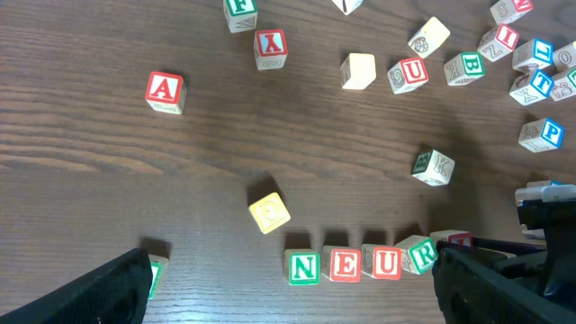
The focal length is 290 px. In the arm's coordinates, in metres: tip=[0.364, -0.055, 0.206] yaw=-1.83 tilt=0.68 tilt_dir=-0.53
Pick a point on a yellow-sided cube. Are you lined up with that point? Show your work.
Yellow-sided cube: at (268, 211)
Spot straight below the gripper: (244, 234)
Error right in the image ≈ 0.020 m
Error up in the image ≈ 0.024 m
Image right, in the arm's axes = (cos(yaw), sin(yaw)) = (cos(-1.83), sin(-1.83)) = (-0.256, -0.967)
Image up, in the arm's axes = (-sin(yaw), cos(yaw)) = (0.967, -0.256)
Move = error right × image right + error up × image up = 0.020 × (-0.256, -0.967) + 0.024 × (0.967, -0.256) = (0.018, -0.025) m
Target = tip + move = (0.364, -0.055) + (0.018, -0.025) = (0.382, -0.080) m
Length of the move = √(0.018² + (-0.025)²) = 0.031 m
Lined up (within 0.02 m)? 0.031 ≥ 0.02, so no
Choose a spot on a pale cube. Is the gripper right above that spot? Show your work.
Pale cube: at (433, 34)
Spot straight below the gripper: (244, 234)
Error right in the image ≈ 0.212 m
Error up in the image ≈ 0.234 m
Image right, in the arm's axes = (cos(yaw), sin(yaw)) = (cos(-1.83), sin(-1.83)) = (-0.256, -0.967)
Image up, in the arm's axes = (-sin(yaw), cos(yaw)) = (0.967, -0.256)
Move = error right × image right + error up × image up = 0.212 × (-0.256, -0.967) + 0.234 × (0.967, -0.256) = (0.172, -0.265) m
Target = tip + move = (0.364, -0.055) + (0.172, -0.265) = (0.536, -0.320) m
Length of the move = √(0.172² + (-0.265)²) = 0.316 m
Lined up (within 0.02 m)? 0.316 ≥ 0.02, so no
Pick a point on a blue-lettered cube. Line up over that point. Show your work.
Blue-lettered cube: at (541, 138)
Spot straight below the gripper: (244, 234)
Error right in the image ≈ 0.354 m
Error up in the image ≈ 0.116 m
Image right, in the arm's axes = (cos(yaw), sin(yaw)) = (cos(-1.83), sin(-1.83)) = (-0.256, -0.967)
Image up, in the arm's axes = (-sin(yaw), cos(yaw)) = (0.967, -0.256)
Move = error right × image right + error up × image up = 0.354 × (-0.256, -0.967) + 0.116 × (0.967, -0.256) = (0.022, -0.372) m
Target = tip + move = (0.364, -0.055) + (0.022, -0.372) = (0.386, -0.427) m
Length of the move = √(0.022² + (-0.372)²) = 0.373 m
Lined up to begin with (within 0.02 m)? 0.373 ≥ 0.02, so no
